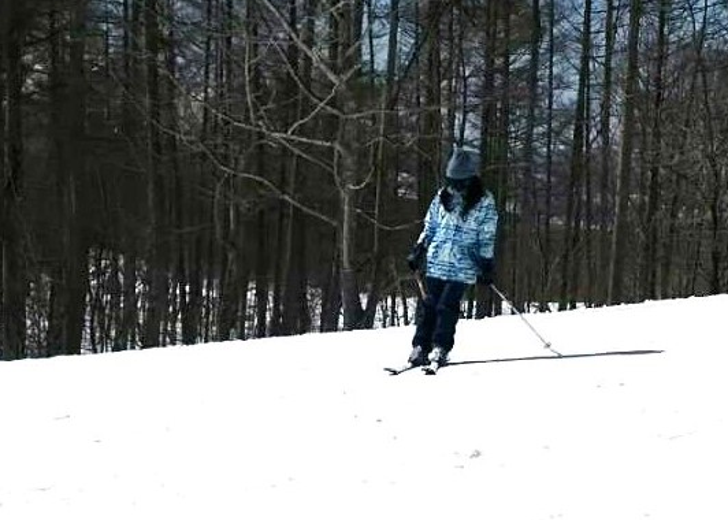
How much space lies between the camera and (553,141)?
2661 centimetres

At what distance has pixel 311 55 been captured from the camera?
45.3 ft

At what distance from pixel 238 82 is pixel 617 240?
978 centimetres

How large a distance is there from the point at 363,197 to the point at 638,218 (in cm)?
841

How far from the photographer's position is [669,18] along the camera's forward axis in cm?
2273

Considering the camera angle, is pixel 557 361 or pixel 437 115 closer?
pixel 557 361

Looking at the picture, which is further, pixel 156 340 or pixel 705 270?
pixel 705 270

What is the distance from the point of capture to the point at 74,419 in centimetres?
719

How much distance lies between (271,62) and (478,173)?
38.8 ft

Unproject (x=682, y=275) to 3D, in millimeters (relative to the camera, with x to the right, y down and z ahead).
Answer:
(14310, 703, 43064)

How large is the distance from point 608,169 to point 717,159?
684 cm

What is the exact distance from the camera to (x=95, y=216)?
29.1m

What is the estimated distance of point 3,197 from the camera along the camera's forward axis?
20.0 m

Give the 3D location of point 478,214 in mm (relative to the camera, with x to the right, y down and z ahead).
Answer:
(965, -386, 8167)

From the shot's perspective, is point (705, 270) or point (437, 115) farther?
point (705, 270)

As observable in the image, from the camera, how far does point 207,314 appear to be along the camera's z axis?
29897 mm

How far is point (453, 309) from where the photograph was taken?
8.19m

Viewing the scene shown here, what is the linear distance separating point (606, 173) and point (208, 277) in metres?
13.2

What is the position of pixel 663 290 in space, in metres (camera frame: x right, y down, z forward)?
(11.05, 1.13, 35.40)

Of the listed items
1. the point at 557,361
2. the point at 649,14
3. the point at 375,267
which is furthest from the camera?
the point at 649,14

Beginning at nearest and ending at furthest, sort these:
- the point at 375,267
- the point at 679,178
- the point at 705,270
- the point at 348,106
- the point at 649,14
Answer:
the point at 348,106 → the point at 375,267 → the point at 649,14 → the point at 679,178 → the point at 705,270

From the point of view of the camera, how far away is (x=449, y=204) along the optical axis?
323 inches

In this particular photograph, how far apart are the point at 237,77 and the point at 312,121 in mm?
2947
